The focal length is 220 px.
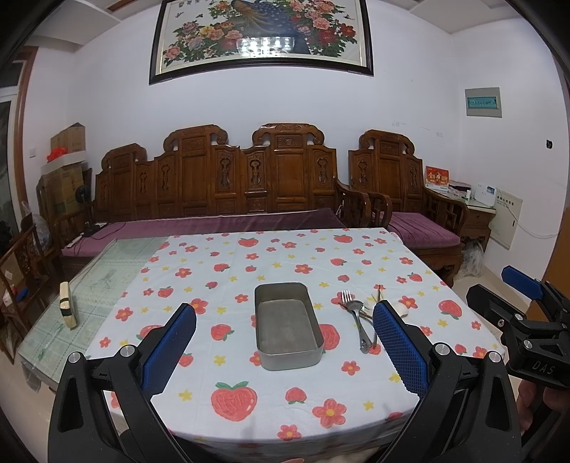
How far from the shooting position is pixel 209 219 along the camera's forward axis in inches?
56.26

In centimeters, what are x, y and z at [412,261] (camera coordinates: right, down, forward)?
(46.9, 6.9, 70.4)

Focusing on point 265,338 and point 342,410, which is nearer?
point 342,410

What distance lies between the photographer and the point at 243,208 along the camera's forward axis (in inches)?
60.61

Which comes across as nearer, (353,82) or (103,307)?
(103,307)

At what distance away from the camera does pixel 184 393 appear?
0.293 metres

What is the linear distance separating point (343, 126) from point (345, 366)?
1.612 m

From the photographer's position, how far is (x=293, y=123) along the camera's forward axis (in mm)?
1435

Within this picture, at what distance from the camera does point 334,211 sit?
5.096 feet

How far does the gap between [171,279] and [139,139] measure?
1486mm

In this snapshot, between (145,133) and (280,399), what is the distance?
6.347ft

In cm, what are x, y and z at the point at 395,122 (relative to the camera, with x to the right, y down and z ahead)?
(92.1, -99.3, 144.4)

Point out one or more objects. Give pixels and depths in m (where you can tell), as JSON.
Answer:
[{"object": "empty grey metal box", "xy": [287, 324], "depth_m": 0.467}, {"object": "small yellowish block", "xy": [68, 305]}, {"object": "strawberry tablecloth", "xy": [249, 264], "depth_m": 0.708}, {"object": "carved wooden sofa", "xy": [228, 192], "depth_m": 1.515}]

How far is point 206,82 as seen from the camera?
1258 mm

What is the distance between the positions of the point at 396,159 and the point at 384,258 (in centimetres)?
121.2

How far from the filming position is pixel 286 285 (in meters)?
0.527

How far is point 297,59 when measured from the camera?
48.07 inches

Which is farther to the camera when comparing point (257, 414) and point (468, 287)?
point (468, 287)
